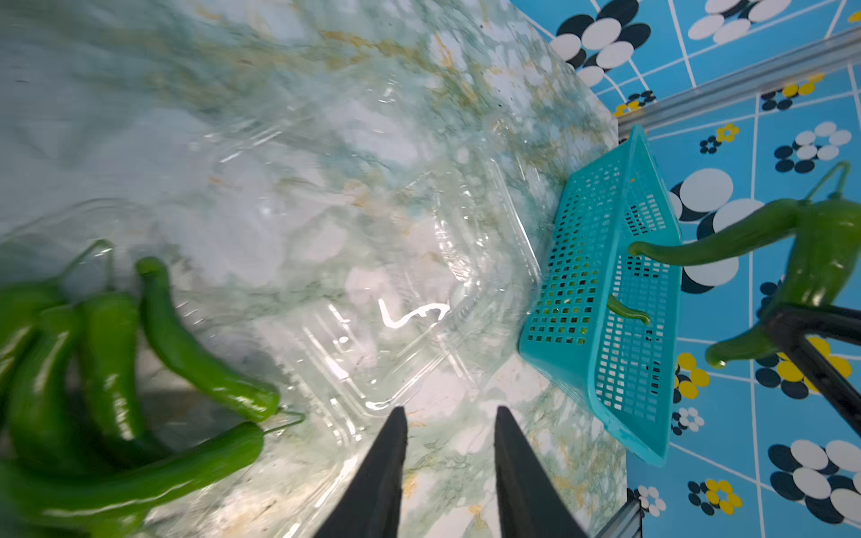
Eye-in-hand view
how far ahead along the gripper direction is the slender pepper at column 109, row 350 About 4.1 centimetres
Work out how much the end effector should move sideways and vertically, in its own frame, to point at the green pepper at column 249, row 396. 10.8 centimetres left, 5.3 centimetres down
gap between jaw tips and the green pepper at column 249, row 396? About 13.1 centimetres
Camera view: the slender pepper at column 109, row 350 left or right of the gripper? Left
